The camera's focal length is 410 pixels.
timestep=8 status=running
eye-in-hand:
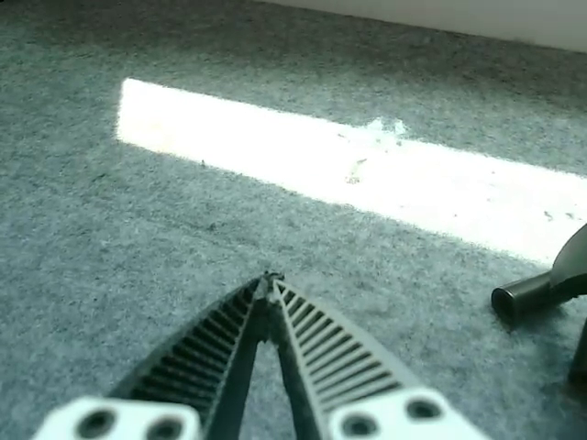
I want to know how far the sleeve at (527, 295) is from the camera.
Approximately 199 mm
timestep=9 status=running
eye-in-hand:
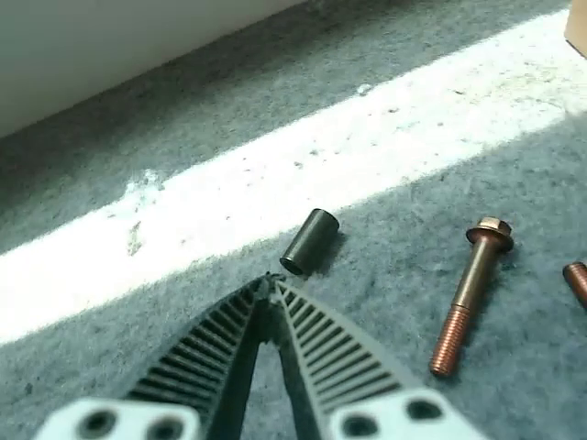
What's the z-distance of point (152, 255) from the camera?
Approximately 264 mm
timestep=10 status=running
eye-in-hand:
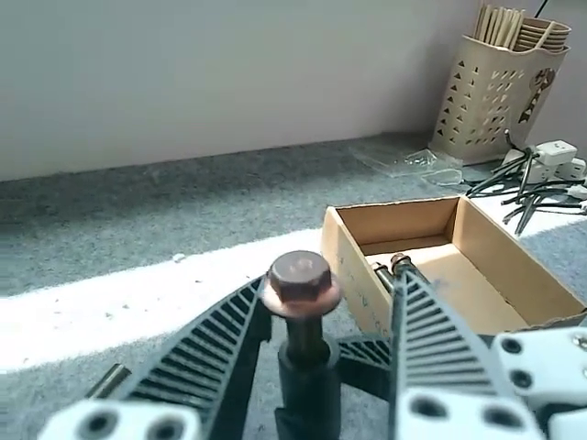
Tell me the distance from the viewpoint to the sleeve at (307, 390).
Approximately 118 mm
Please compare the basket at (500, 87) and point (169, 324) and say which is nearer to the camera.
Point (169, 324)
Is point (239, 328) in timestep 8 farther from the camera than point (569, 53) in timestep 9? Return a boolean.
False
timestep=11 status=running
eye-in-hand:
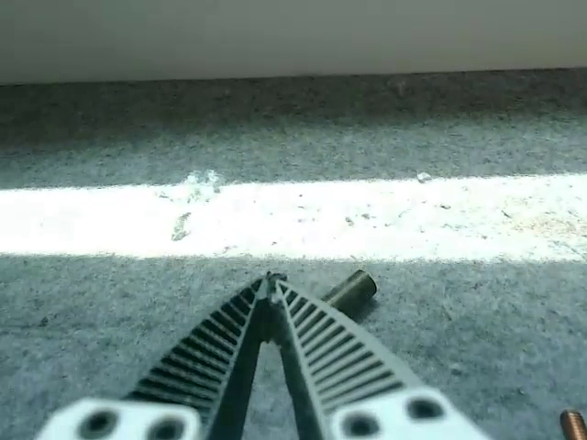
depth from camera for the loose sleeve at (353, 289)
Approximately 237 mm
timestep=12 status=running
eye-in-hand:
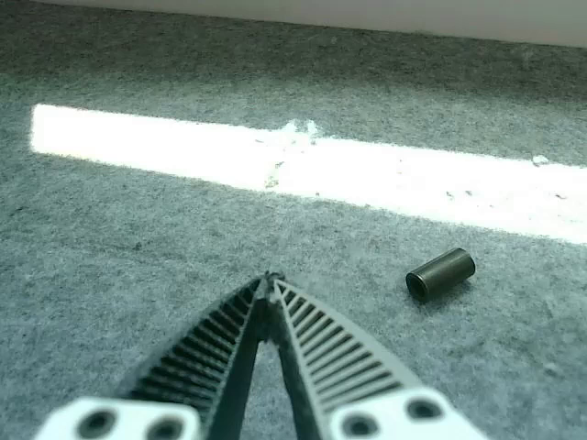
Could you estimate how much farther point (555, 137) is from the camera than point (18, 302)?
Approximately 84 mm
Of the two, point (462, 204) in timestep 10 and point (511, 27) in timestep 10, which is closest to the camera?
Point (462, 204) in timestep 10
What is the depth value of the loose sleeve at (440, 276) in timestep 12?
Approximately 220 mm
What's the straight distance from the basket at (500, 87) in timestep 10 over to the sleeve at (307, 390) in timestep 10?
Approximately 535 mm
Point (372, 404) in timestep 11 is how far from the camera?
Approximately 75 mm
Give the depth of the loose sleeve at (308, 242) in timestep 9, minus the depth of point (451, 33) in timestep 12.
-193 mm
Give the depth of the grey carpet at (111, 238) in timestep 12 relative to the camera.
Approximately 255 mm
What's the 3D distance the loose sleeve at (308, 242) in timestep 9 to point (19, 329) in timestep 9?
Approximately 197 mm
